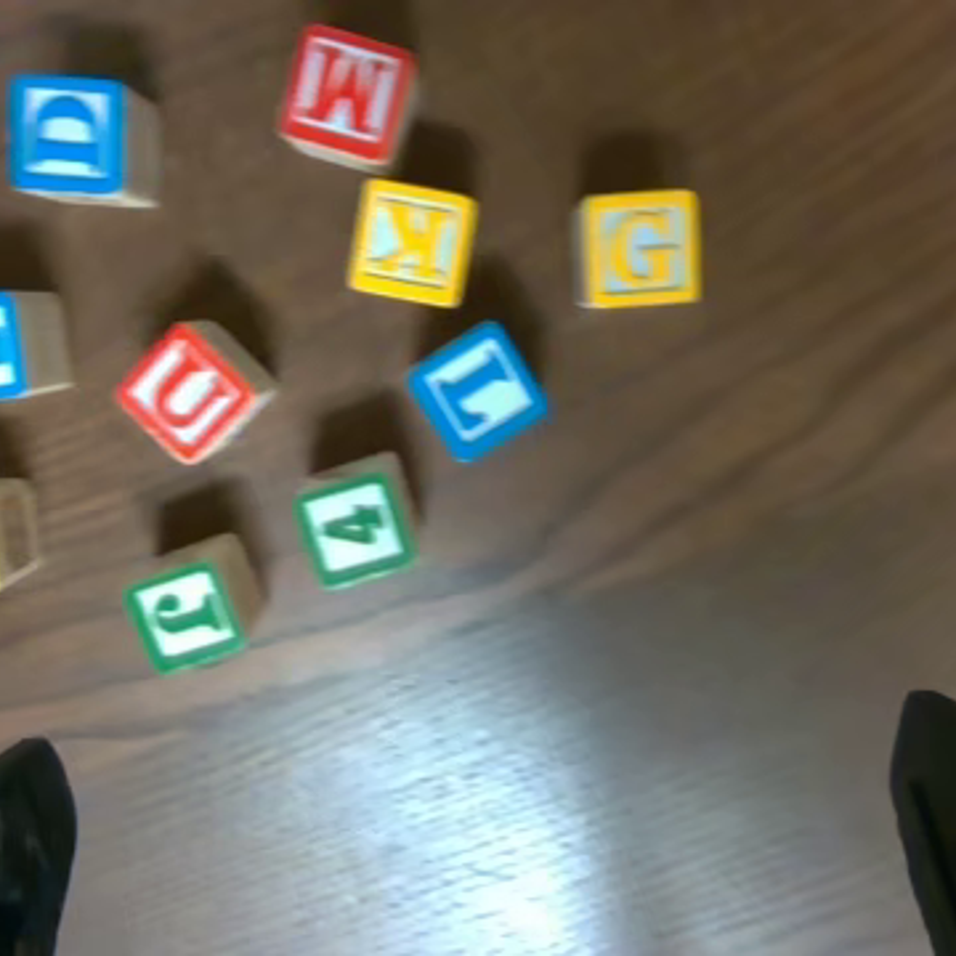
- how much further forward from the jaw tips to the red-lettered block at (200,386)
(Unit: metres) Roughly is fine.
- Along the gripper's pointing direction, the red-lettered block at (200,386) lies ahead of the fingertips by 0.16 metres.
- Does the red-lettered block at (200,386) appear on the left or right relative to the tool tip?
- To line up with the red-lettered block at (200,386), the gripper must shift left.
